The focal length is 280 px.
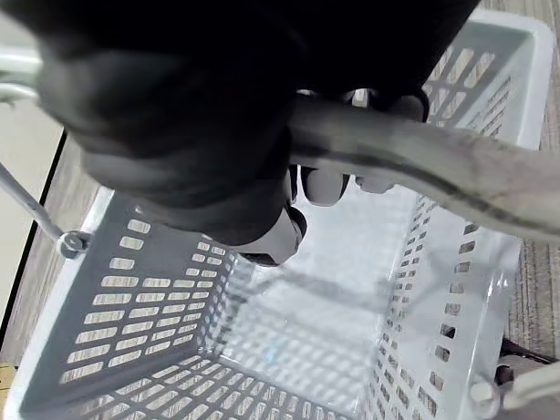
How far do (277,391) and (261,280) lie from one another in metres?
0.125

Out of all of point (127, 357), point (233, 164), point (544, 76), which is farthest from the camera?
point (127, 357)

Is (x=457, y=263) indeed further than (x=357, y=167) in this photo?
Yes

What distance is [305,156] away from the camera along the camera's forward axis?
0.229ft

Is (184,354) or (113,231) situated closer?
(113,231)

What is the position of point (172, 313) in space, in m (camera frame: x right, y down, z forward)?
(-0.117, 0.114, 0.297)

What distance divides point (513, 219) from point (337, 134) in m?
0.044

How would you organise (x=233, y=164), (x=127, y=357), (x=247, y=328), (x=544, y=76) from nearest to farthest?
(x=233, y=164) → (x=544, y=76) → (x=127, y=357) → (x=247, y=328)

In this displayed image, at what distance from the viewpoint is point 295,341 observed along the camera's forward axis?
32.4 centimetres

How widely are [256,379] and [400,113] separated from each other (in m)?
0.327

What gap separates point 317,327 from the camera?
32.3 centimetres

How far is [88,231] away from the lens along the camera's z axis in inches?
7.72

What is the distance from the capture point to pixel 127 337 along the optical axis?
0.248 meters

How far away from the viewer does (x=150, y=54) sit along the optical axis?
39mm

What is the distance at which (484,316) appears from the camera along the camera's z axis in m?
0.130

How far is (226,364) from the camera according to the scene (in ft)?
1.060

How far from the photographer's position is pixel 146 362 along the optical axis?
266mm

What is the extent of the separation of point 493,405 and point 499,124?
0.161 metres

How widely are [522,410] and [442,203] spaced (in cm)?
16.1

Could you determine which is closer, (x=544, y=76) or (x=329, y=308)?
(x=544, y=76)

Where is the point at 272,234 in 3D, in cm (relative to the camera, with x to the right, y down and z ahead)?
(-0.3, 0.8, 9.2)

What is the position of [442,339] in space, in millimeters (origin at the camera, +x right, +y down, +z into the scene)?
(94, 75, 158)

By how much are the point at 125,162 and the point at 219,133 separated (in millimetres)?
18
